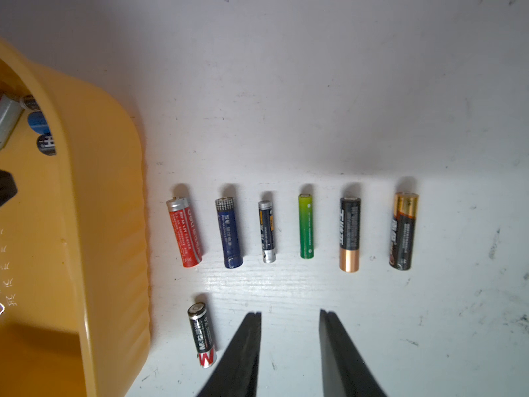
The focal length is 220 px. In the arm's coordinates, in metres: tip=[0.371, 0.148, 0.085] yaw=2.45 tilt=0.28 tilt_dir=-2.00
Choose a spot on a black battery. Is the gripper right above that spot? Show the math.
Black battery: at (202, 338)
Going straight down, the gripper lands at: (295, 250)
Offset right in the image: about -0.072 m
Offset up in the image: about -0.066 m
Image right, in the arm's axes = (cos(yaw), sin(yaw)) = (cos(2.45), sin(2.45)) = (-0.770, 0.638)
Image up, in the arm's axes = (-sin(yaw), cos(yaw)) = (-0.638, -0.770)
Move = offset right * image right + offset up * image up = -0.072 * (-0.770, 0.638) + (-0.066) * (-0.638, -0.770) = (0.098, 0.005) m
Target = tip + move = (0.371, 0.148) + (0.098, 0.005) = (0.469, 0.153) m
Distance to move = sqrt(0.098^2 + 0.005^2) = 0.098 m
Lined up (within 0.02 m)? 0.098 >= 0.02, so no
